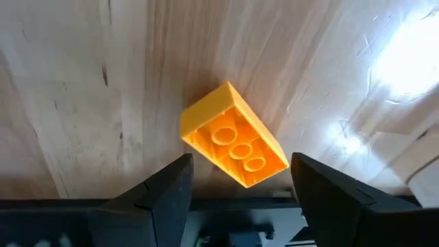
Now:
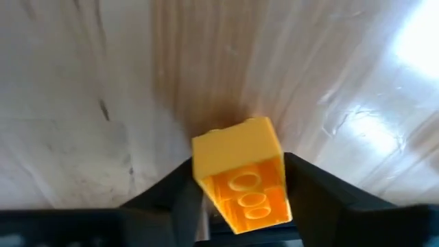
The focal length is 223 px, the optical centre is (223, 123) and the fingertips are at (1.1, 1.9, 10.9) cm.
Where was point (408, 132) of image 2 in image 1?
[348, 115]
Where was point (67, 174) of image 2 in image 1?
[67, 135]
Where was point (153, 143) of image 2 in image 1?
[141, 109]
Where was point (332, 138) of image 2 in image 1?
[287, 117]
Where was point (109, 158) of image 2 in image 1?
[103, 122]
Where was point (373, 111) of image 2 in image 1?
[317, 94]
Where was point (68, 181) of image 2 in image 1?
[66, 142]
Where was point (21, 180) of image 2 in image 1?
[28, 139]
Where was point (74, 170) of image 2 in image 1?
[73, 132]
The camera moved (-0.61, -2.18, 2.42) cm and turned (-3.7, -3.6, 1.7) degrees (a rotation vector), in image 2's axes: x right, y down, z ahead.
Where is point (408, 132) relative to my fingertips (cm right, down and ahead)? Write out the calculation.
In image 1: (348, 115)
Lens distortion: small
Corrected for the turn = (348, 115) rotated by (3.7, 3.6, -1.7) degrees = (367, 96)
Shift in x = 367 - 408 = -41 px
Pixels from centre = 367 - 223 = 144 px
Depth = (focal length * move right - pixels from centre * move ahead) / shift = (223 * (-0.61) - 144 * 2.42) / (-41) = (-136.03 - 348.48) / (-41) = -484.51 / (-41) = 11.8 cm
Right of the camera = (x - centre x) * depth / focal length = (408 - 223) * 11.8 / 223 = 9.8 cm
Down from the camera = (y - centre y) * depth / focal length = (132 - 123) * 11.8 / 223 = 0.5 cm
Offset = (right, down, depth) - fingertips = (9.8, 0.5, 11.8) - (1.1, 1.9, 10.9) = (8.7, -1.4, 0.9) cm
Between the fingers? no
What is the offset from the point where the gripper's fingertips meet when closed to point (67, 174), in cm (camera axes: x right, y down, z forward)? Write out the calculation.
In image 1: (67, 135)
Lens distortion: small
Corrected for the turn = (67, 135) rotated by (3.7, 3.6, -1.7) degrees = (87, 125)
Shift in y = 125 - 174 = -49 px
Pixels from centre = 125 - 123 = 2 px
Depth = (focal length * move down - pixels from centre * move ahead) / shift = (223 * (-2.18) - 2 * 2.42) / (-49) = (-486.14 - 4.84) / (-49) = -490.98 / (-49) = 10.0 cm
Right of the camera = (x - centre x) * depth / focal length = (67 - 223) * 10.0 / 223 = -7.0 cm
Down from the camera = (y - centre y) * depth / focal length = (174 - 123) * 10.0 / 223 = 2.3 cm
Offset = (right, down, depth) - fingertips = (-7.0, 2.3, 10.0) - (1.1, 1.9, 10.9) = (-8.1, 0.4, -0.9) cm
Between the fingers? no
